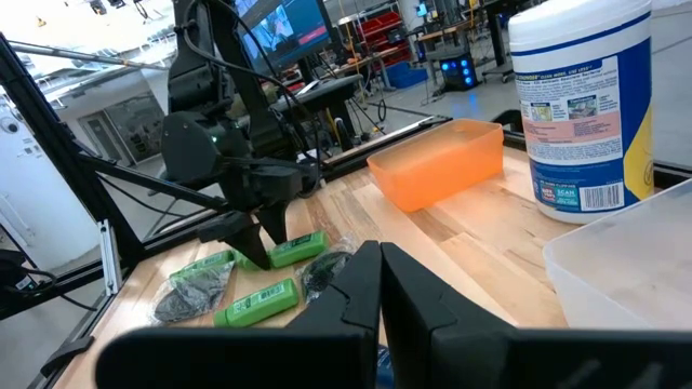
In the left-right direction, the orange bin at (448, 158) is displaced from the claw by 125 mm to the right.
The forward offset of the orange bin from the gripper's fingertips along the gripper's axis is 364 mm.
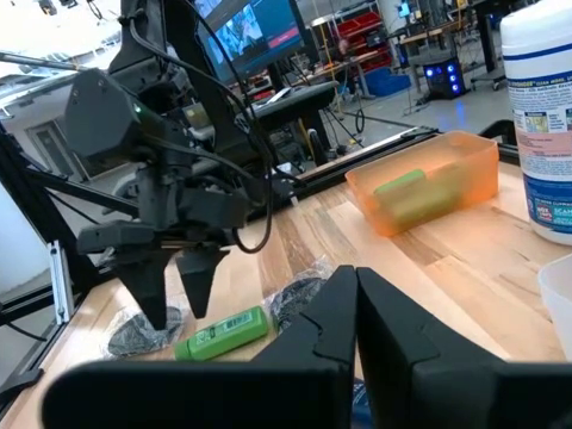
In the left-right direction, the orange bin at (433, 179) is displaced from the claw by 129 mm to the right.
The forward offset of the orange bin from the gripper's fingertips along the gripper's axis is 365 mm.
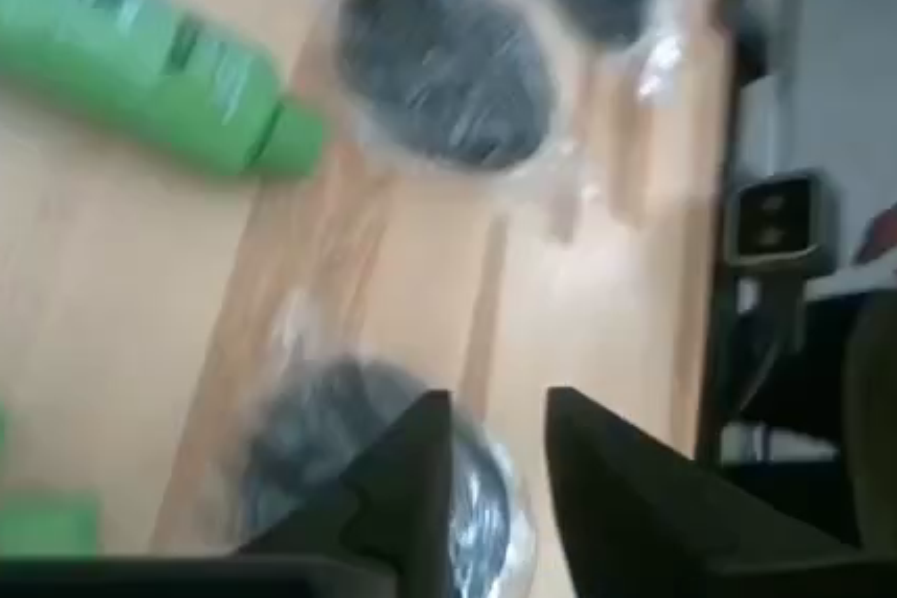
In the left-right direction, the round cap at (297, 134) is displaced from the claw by 52 mm to the left.
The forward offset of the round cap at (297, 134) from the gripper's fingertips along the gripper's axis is 100 mm.
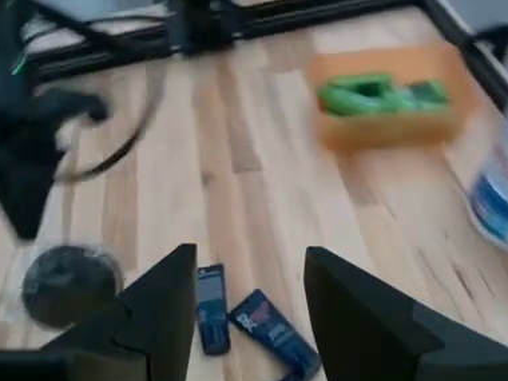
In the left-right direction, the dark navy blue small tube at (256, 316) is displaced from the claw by 36 mm to the right.
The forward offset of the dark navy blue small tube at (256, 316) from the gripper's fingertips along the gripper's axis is 277 mm.
